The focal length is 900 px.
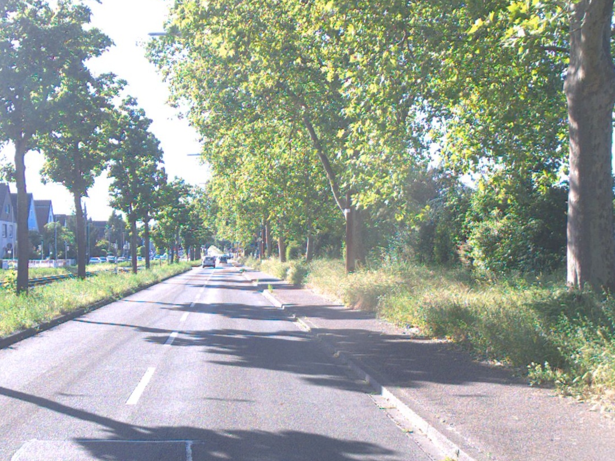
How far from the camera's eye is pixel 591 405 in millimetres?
8373

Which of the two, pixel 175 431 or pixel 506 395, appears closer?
pixel 175 431

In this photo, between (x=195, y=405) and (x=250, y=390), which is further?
(x=250, y=390)

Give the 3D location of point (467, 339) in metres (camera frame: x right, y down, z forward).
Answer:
(2.42, 1.58, 13.74)

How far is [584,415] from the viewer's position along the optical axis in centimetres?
796

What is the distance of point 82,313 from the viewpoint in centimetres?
2285

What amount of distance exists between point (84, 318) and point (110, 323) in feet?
6.64

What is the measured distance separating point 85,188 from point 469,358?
2374cm

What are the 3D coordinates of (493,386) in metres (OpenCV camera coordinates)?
(1.99, 1.60, 9.73)

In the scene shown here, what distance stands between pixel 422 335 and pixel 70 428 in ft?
28.6

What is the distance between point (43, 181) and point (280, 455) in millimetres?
26587

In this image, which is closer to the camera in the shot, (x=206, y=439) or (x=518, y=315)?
(x=206, y=439)

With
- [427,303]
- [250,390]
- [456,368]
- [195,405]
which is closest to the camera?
[195,405]

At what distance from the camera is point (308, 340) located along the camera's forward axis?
16.0 meters

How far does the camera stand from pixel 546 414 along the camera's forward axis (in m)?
8.12

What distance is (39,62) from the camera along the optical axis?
22453mm

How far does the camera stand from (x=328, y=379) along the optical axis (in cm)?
1096

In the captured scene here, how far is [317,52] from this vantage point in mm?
18534

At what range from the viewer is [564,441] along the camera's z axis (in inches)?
276

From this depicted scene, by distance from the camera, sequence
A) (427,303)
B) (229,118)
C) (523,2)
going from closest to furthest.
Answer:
(523,2) < (427,303) < (229,118)

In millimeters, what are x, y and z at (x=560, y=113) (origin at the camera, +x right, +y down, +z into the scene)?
(5046, -2233, 18414)

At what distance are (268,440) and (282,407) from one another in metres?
1.64

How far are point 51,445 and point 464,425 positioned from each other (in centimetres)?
345
